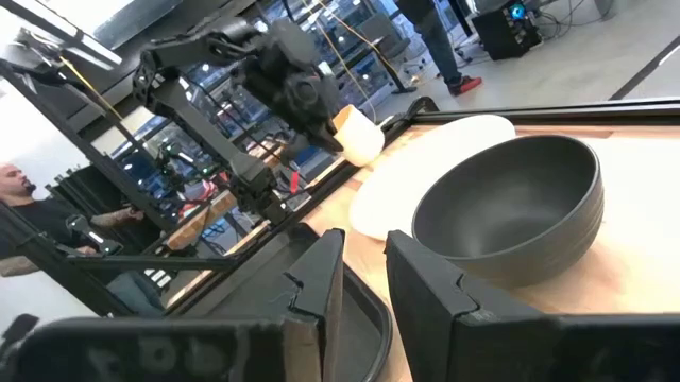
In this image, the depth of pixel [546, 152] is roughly 301 mm.
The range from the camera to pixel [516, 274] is 239 mm.
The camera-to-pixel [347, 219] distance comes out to 603 mm.
